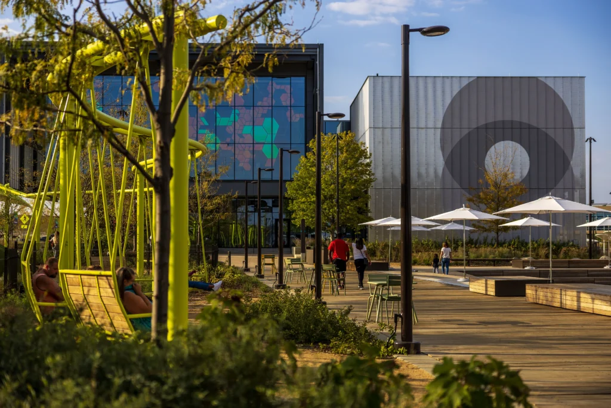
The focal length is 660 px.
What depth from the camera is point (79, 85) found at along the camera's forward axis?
18.9ft

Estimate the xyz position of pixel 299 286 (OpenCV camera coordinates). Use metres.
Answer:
(-0.19, 2.55, 20.52)

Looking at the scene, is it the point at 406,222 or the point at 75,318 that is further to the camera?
the point at 406,222

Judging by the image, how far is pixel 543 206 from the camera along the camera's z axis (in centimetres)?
1905

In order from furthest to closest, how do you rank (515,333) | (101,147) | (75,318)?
(101,147), (515,333), (75,318)

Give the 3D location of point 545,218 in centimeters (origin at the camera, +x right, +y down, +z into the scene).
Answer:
(1574, 94, 4347)

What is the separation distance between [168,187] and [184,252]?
1.20 m

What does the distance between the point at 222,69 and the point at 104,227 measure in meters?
21.1

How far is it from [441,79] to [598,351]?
38.7 meters

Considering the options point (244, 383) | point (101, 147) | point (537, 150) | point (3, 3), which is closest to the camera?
point (244, 383)

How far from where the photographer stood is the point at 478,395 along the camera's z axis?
3.53 meters

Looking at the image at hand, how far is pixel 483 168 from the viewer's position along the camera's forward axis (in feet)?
149

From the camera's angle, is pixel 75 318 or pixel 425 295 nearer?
pixel 75 318

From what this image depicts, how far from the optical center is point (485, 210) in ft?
137

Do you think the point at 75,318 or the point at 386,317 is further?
the point at 386,317

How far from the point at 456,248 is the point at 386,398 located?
35933 mm

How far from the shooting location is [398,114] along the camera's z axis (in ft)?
148

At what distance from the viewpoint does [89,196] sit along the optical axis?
19500mm

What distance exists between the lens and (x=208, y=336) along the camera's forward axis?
3889mm

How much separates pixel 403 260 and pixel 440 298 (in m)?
8.23

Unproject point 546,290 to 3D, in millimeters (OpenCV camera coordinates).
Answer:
(5434, 1935, 14898)

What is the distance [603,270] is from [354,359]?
21.0 metres

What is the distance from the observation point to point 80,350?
405cm
